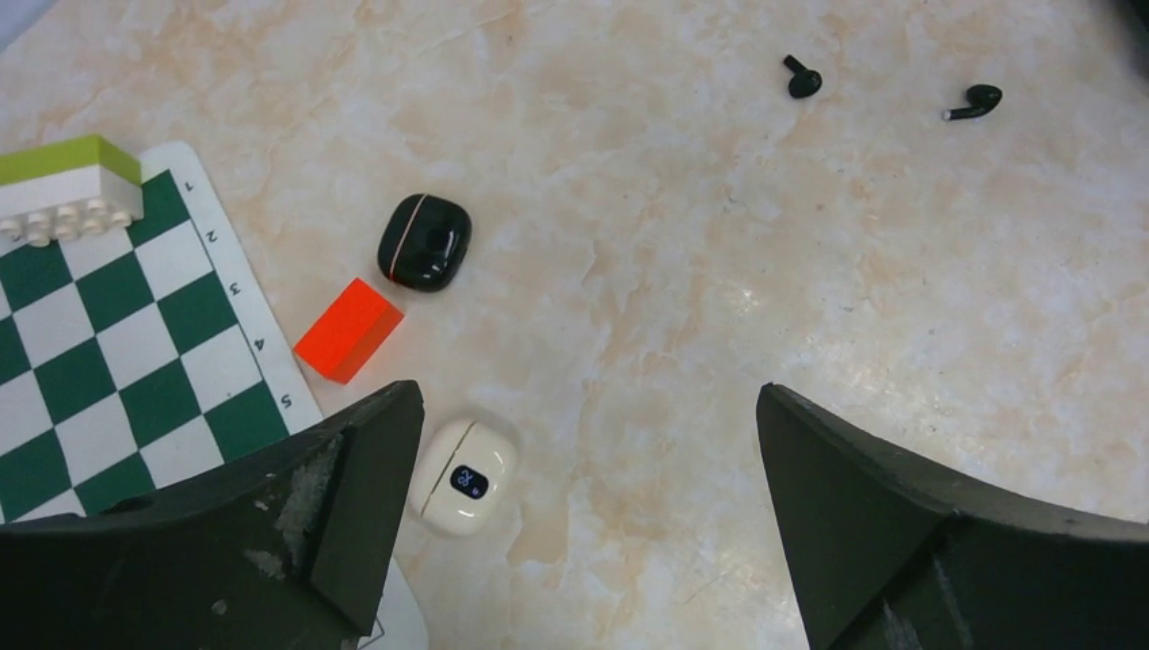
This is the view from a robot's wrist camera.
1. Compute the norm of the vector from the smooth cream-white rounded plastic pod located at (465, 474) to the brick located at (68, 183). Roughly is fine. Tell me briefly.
About 27 centimetres apart.
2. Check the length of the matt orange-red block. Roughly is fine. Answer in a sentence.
It measures roughly 5 centimetres.
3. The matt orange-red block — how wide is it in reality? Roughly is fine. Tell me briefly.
Around 3 centimetres, I'd say.
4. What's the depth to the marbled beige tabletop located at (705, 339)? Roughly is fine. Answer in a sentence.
I'd estimate 32 centimetres.
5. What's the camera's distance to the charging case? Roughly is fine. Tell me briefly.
Maybe 31 centimetres.
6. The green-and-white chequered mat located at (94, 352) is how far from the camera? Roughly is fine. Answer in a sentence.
That's 32 centimetres.
